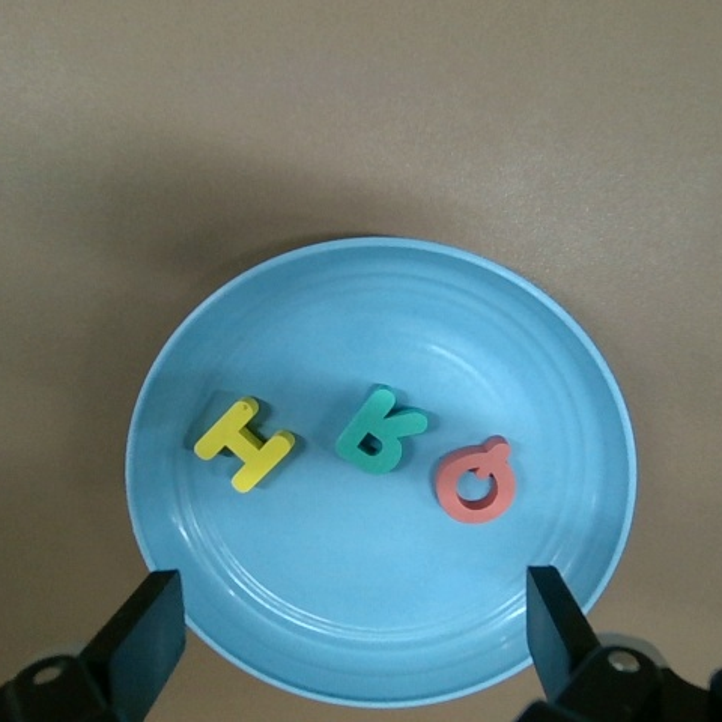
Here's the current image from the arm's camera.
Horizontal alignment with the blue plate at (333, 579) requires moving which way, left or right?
left

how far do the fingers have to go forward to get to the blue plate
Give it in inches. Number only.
3.5

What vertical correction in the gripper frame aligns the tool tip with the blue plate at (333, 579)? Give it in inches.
1.8 down

